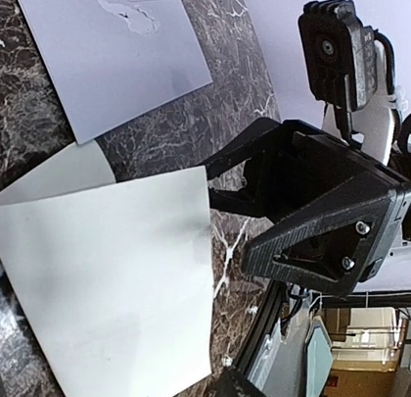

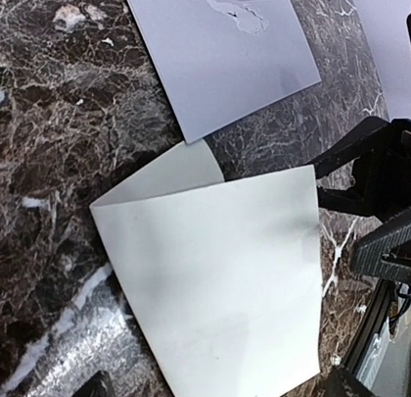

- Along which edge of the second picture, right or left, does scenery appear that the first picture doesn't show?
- Left.
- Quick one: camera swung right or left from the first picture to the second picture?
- Left.
